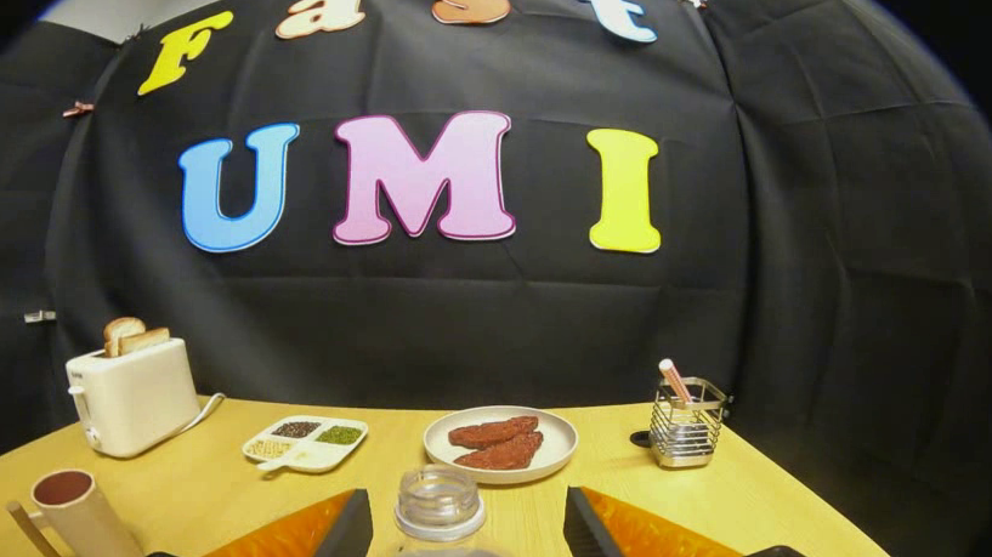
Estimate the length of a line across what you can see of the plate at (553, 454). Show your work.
Physical span ≈ 19.6 cm
Edge pixels: (424, 444), (576, 444)
Apparent span = 576 - 424 = 152 px
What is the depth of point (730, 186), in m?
0.691
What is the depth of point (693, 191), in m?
0.694
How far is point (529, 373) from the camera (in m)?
0.750
